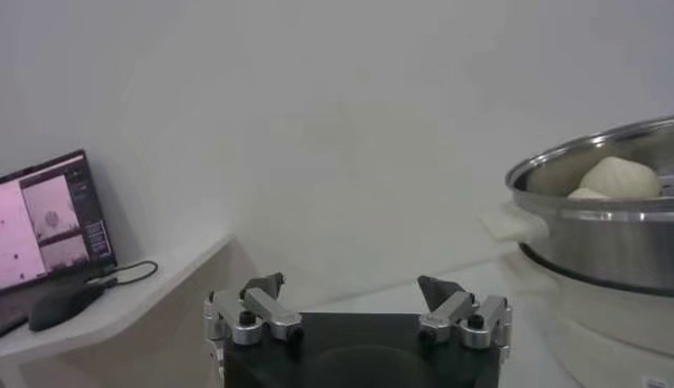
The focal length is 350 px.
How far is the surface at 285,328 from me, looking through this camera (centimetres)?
~14.9 centimetres
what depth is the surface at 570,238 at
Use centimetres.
~29.3 centimetres
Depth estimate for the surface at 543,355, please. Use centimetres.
~41.7 centimetres
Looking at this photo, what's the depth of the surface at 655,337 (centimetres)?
~26.9 centimetres
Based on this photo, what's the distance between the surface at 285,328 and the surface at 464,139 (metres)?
~0.583 metres
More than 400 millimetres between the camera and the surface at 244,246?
Yes
